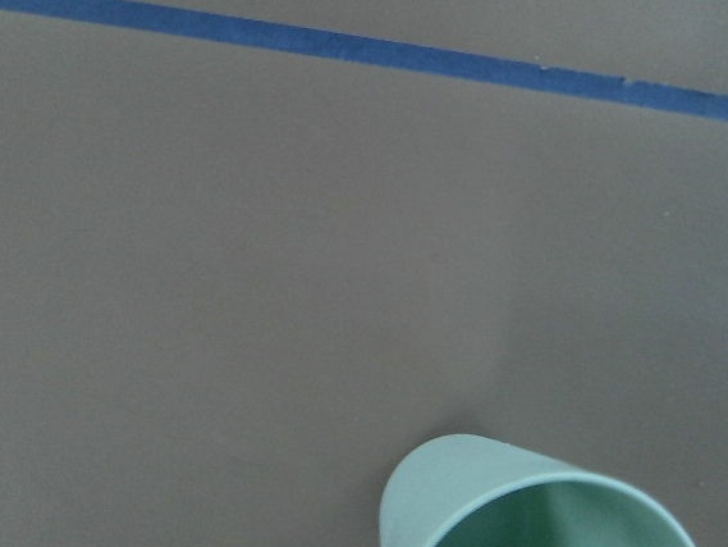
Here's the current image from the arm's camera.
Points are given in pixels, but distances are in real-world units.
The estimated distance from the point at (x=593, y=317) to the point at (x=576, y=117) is 8.4 cm.
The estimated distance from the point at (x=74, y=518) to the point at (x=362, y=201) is 16.8 cm.
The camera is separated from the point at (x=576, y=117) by 25.3 cm.
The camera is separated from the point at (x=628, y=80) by 25.7 cm.
